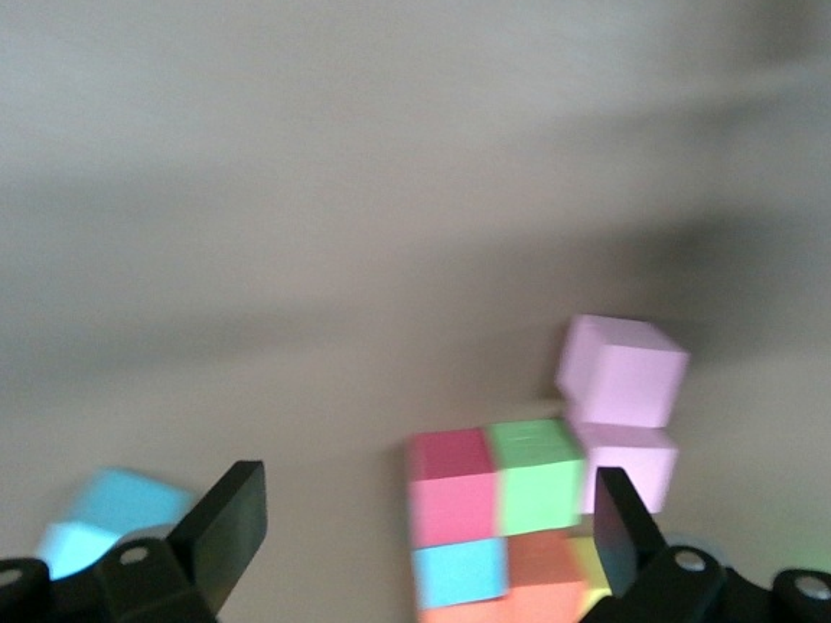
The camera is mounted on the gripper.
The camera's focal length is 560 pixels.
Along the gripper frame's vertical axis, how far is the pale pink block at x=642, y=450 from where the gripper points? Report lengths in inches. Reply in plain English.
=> In the end effector's frame, the vertical correction needed to align with the pale pink block at x=642, y=450 is 3.1 in down.
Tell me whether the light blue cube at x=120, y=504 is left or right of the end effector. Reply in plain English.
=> The light blue cube at x=120, y=504 lies to the gripper's left.
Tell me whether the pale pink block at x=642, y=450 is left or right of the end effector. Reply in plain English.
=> The pale pink block at x=642, y=450 lies to the gripper's right.
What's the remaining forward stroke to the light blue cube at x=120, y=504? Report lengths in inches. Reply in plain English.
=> Looking down the gripper's axis, the fingertips are behind the light blue cube at x=120, y=504 by 8.6 in.
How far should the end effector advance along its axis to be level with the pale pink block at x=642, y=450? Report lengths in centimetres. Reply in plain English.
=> Along the gripper's pointing direction, the pale pink block at x=642, y=450 lies ahead of the fingertips by 22.9 cm.
